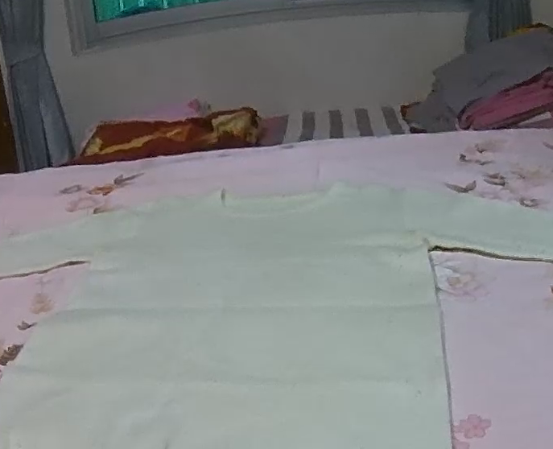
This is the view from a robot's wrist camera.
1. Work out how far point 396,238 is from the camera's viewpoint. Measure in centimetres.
60.7 cm
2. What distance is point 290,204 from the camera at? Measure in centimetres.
72.4 cm
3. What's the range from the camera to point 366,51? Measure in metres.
2.209 m
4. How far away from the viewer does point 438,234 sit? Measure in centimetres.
60.7 cm
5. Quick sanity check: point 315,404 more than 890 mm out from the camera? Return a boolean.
false
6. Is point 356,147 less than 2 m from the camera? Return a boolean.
true
